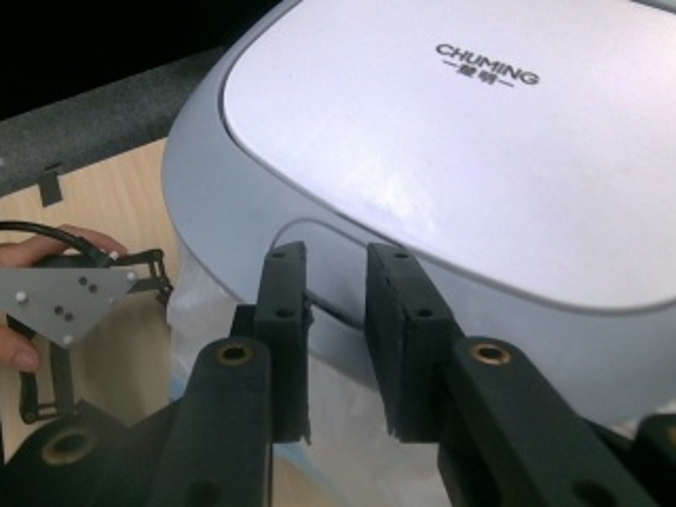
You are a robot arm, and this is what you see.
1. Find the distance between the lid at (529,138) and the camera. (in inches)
Roughly 5.7 in.
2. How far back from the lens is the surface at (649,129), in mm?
Close to 148 mm.
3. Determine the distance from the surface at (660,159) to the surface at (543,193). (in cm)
Around 4.0 cm, point to point.
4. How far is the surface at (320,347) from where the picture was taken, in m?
I'd say 0.102 m.
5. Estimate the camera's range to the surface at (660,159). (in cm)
13.9 cm.
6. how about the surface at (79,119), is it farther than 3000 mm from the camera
no
